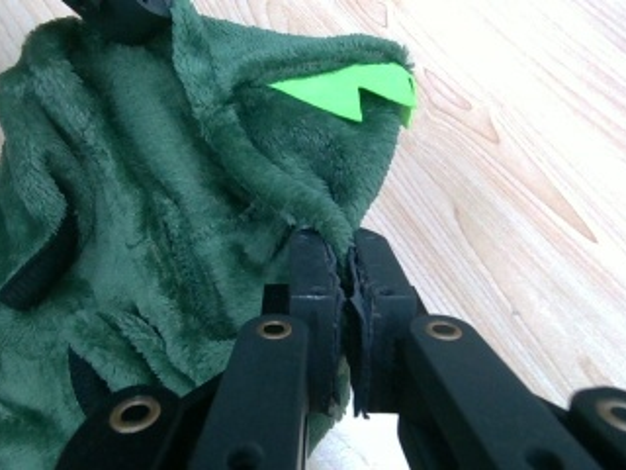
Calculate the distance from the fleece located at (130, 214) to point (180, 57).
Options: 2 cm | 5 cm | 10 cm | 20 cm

5 cm

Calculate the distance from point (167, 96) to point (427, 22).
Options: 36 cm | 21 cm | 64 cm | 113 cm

21 cm

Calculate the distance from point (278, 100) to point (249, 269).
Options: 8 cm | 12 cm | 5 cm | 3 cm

5 cm

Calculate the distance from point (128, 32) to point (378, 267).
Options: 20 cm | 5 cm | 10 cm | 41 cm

10 cm

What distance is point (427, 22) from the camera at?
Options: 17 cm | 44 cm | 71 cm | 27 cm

27 cm

